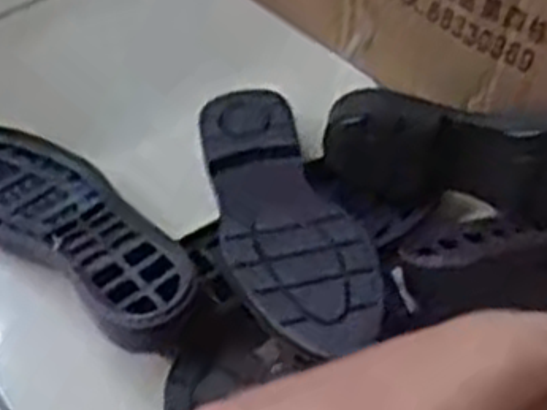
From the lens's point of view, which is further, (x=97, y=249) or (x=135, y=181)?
(x=135, y=181)

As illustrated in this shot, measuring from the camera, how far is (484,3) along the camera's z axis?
864mm

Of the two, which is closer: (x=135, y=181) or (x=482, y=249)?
(x=482, y=249)

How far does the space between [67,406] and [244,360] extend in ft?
0.43

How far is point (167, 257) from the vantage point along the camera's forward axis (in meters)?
0.82

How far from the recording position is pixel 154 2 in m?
1.10

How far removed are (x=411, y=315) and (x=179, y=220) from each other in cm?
35.1

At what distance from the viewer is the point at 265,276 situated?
2.670 ft

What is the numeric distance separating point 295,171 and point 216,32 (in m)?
0.24

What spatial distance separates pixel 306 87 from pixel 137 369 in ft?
1.02

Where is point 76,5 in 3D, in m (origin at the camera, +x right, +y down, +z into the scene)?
(-0.194, -0.197, 1.140)

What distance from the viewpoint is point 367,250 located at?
2.640 feet

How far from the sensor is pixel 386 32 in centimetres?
94.4

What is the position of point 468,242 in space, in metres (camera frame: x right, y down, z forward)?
(0.147, 0.029, 0.888)

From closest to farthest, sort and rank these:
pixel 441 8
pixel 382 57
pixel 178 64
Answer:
pixel 441 8, pixel 382 57, pixel 178 64

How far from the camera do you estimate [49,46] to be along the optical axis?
45.34 inches

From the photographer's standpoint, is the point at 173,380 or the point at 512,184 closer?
the point at 173,380

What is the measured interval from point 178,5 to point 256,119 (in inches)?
8.48

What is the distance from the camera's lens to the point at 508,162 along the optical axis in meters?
0.88

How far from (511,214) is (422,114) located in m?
0.10

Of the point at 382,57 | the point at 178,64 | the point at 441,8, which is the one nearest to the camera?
the point at 441,8

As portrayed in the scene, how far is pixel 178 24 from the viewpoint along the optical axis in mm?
1097

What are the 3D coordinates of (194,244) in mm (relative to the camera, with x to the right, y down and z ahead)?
(-58, 29, 855)
